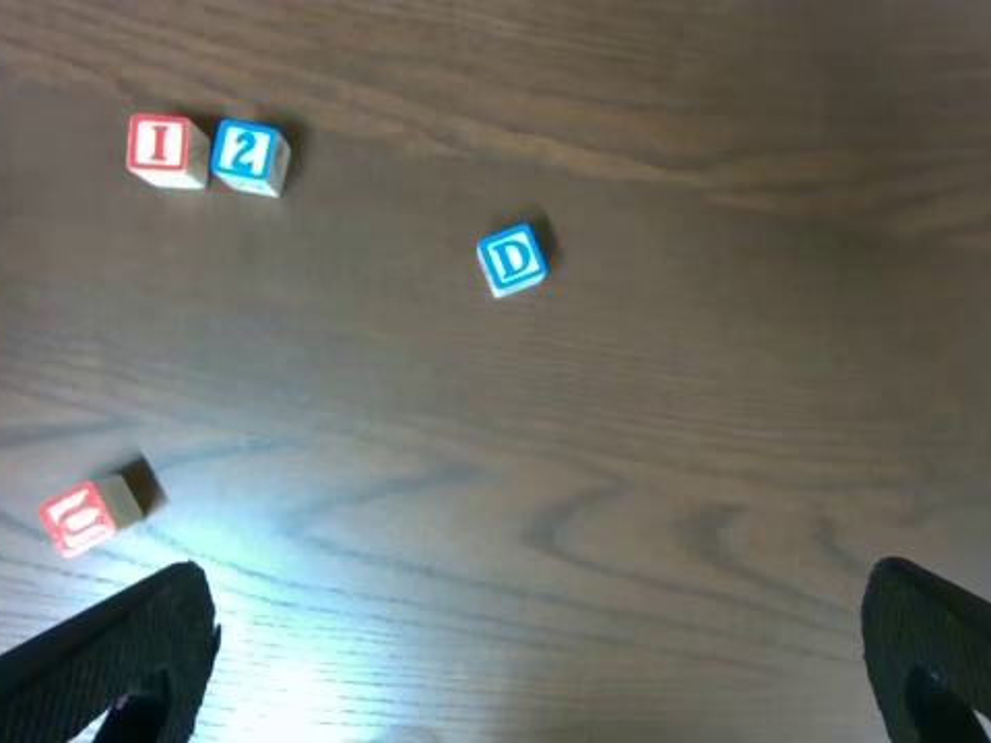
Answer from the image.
how much do we shift the wrist sideways to center the fingers on the block @ (166,141)
Report lengths in centimeters.
About 19.3 centimeters to the left, I think.
How far to go forward till I'm level with the block @ (166,141)? Report lengths in centimeters.
Estimated 29.4 centimeters.
Please report the up or down distance, in the wrist camera image, between the gripper's pointing line and the block @ (166,141). Report lengths in centimeters.
Estimate: 3.5 centimeters up.
